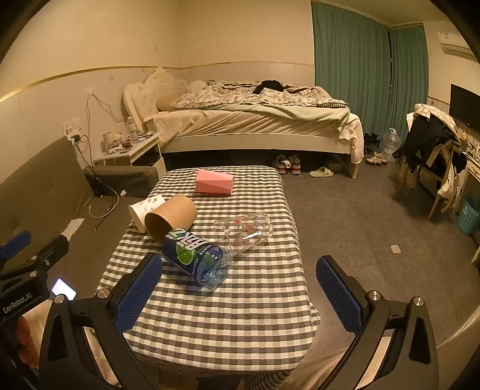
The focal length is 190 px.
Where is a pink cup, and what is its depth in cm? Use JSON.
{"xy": [214, 181], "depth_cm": 48.0}
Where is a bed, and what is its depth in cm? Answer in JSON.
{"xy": [255, 123], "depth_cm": 138.6}
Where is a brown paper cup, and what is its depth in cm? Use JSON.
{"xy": [170, 218], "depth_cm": 32.8}
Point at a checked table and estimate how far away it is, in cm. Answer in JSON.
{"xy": [240, 300], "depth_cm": 26.5}
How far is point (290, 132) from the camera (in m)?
1.396
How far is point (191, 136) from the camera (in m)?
1.471
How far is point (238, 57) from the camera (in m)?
2.163
